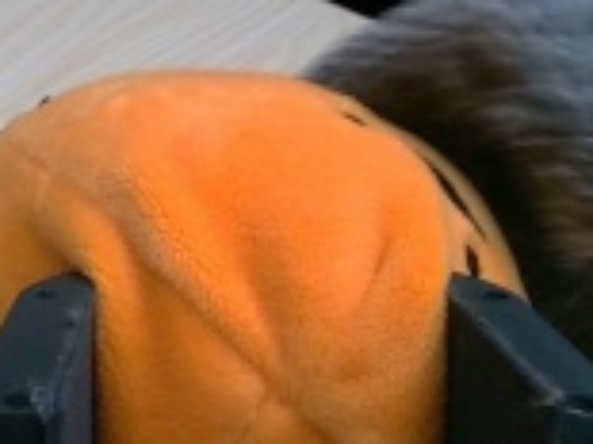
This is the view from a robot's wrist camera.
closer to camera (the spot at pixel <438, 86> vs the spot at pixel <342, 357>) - the spot at pixel <342, 357>
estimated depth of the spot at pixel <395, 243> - 9.9 cm
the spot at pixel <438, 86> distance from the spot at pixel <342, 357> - 7.8 cm
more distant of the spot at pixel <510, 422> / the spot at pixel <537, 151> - the spot at pixel <537, 151>
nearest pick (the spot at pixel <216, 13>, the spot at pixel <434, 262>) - the spot at pixel <434, 262>
